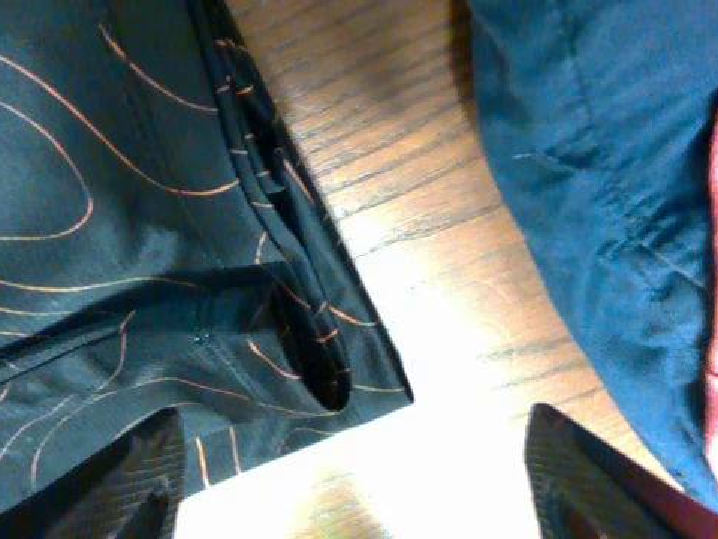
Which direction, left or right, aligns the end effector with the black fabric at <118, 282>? left
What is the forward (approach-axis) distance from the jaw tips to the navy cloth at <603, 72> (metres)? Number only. 0.035
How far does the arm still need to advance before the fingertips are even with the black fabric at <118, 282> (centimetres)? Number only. 5.5
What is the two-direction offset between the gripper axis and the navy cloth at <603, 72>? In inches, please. right by 2.0 / up by 2.6
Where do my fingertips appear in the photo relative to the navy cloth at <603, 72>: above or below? below
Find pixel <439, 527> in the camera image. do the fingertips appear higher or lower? higher
